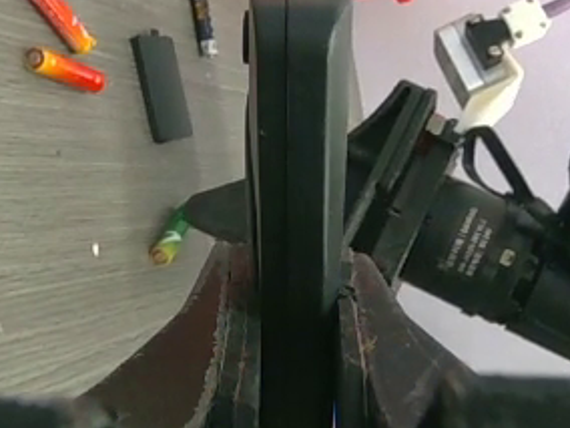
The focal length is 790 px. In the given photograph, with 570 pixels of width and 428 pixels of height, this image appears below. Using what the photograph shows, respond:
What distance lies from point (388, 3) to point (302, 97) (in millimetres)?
795

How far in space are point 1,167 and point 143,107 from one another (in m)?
0.117

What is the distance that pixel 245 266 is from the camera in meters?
0.131

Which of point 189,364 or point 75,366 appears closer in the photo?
point 189,364

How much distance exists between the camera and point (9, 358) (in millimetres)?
286

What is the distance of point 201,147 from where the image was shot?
45.7cm

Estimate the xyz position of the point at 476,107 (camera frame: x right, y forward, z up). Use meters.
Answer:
(0.093, 0.375, 0.051)

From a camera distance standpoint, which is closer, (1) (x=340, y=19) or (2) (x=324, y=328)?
(1) (x=340, y=19)

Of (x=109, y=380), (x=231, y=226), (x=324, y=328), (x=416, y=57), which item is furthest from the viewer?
(x=416, y=57)

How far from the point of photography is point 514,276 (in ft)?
1.132

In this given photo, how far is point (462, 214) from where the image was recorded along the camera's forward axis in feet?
1.155

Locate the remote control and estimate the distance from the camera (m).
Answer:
(296, 207), 0.101 m

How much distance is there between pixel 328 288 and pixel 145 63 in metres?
0.315

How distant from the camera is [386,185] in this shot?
0.336 meters

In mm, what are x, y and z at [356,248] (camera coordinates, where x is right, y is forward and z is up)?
(31, 340, -14)

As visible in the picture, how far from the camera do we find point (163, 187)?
16.12 inches

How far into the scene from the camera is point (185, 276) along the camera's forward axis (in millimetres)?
416

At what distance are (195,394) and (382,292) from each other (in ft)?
0.144
